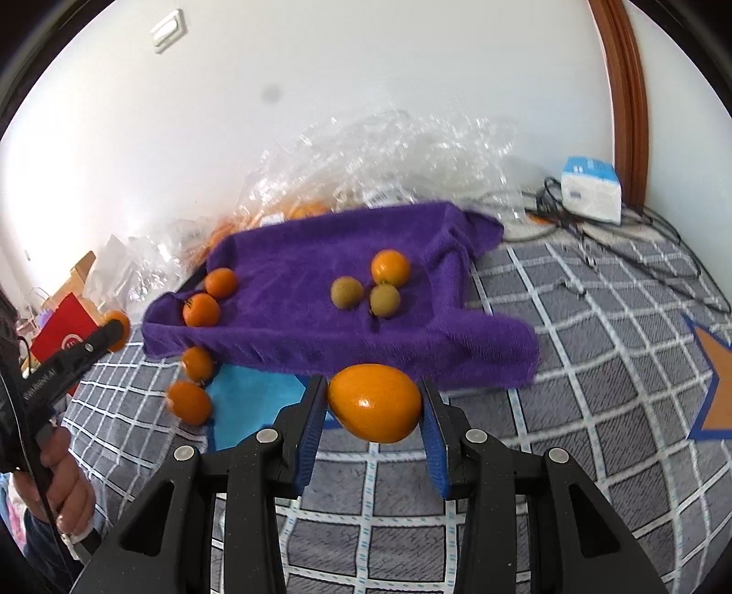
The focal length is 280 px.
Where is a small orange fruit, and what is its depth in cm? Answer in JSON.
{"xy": [390, 267], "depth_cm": 23.0}
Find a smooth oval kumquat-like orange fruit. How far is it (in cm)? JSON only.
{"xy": [374, 400], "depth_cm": 9.7}
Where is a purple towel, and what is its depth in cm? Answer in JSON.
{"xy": [280, 322], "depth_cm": 24.7}
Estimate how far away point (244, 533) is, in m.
0.041
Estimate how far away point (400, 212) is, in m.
0.307
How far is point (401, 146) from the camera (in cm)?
34.5
